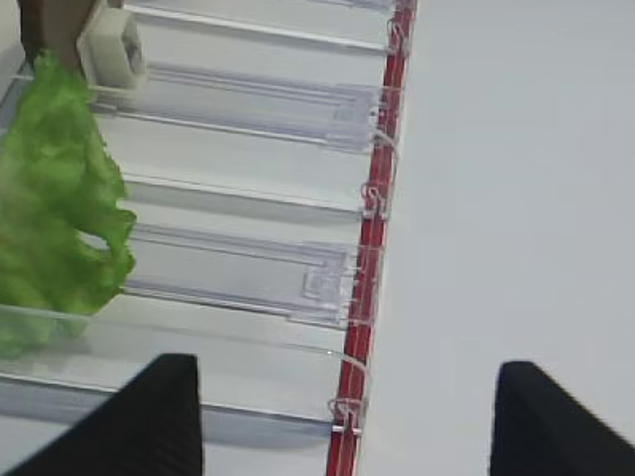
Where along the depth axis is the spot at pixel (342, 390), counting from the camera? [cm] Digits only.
30.6
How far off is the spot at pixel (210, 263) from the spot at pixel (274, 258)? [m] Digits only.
0.028
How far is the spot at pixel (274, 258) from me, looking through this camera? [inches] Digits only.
13.5
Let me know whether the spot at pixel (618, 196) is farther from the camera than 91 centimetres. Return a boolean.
False
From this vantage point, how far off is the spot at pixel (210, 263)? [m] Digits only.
0.341
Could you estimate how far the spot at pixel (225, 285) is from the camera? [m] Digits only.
0.335
